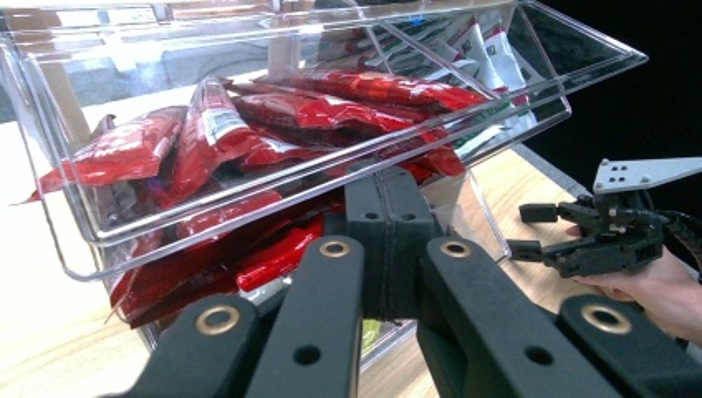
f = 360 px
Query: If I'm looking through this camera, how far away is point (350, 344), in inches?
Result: 2.1
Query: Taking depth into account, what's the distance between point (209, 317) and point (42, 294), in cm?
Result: 31.9
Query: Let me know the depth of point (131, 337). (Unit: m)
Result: 0.276
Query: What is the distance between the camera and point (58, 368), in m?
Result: 0.254
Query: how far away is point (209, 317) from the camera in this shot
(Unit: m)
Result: 0.060
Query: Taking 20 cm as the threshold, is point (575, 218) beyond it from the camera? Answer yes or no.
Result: yes
